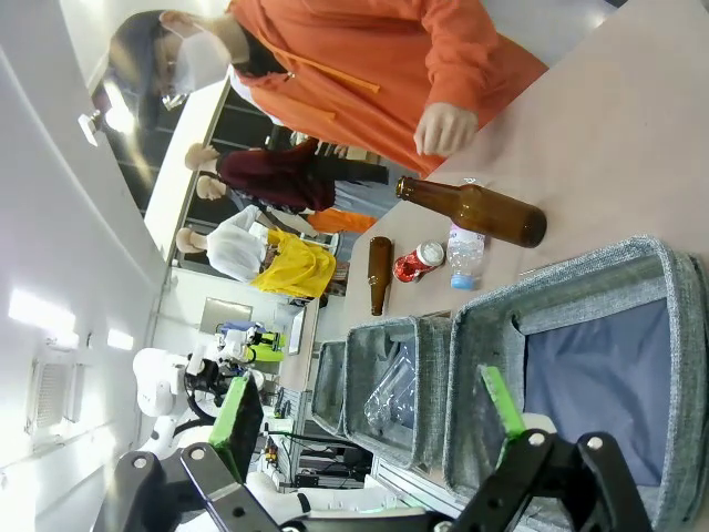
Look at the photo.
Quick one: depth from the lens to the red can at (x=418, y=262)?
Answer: About 73.3 cm from the camera.
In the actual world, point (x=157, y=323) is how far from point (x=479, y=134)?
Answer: Looks like 467.7 cm.
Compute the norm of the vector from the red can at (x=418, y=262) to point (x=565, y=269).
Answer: It's about 43.0 cm.
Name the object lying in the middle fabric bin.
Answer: A clear plastic bottle
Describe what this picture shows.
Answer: In a sideways view of a bright workspace, a gripper with green-tipped fingers is near grey fabric bins and a table holding bottles and a can, with several people and white robot arms beyond.
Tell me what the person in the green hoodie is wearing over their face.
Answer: The hoodie is actually orange, and its wearer has a white face mask on.
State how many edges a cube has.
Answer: 12 edges
